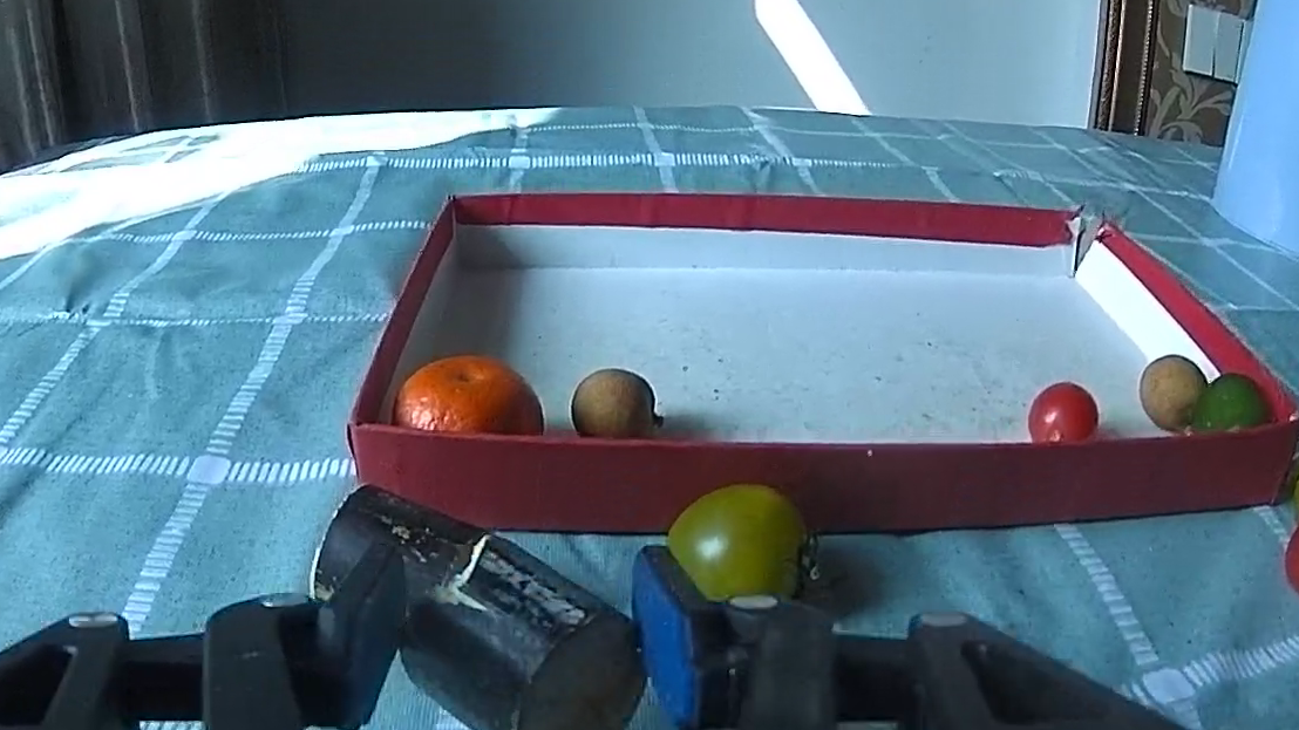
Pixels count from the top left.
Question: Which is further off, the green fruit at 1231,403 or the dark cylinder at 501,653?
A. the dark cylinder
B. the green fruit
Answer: B

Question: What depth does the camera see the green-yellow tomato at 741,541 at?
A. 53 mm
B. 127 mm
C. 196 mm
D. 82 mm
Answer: C

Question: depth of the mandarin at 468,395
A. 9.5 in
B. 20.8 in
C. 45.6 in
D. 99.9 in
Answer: A

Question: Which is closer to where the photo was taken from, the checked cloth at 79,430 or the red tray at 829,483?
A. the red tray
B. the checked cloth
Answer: A

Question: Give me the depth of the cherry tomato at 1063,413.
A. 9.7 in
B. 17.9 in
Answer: A

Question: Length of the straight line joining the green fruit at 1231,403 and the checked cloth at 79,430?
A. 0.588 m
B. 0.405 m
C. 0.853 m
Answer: B

